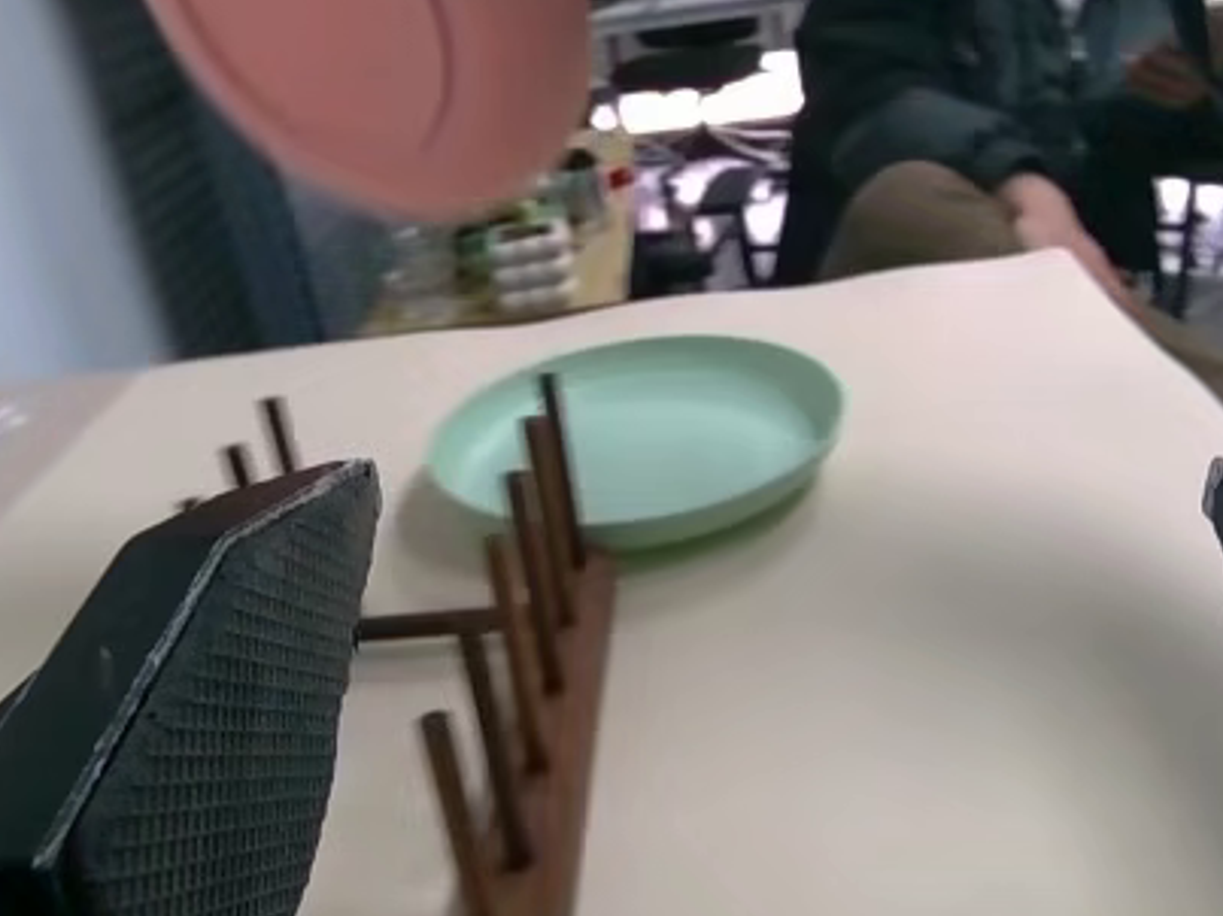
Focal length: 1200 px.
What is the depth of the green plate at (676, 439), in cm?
53.2
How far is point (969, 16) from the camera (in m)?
1.052
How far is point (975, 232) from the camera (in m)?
0.911
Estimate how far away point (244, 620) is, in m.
0.077
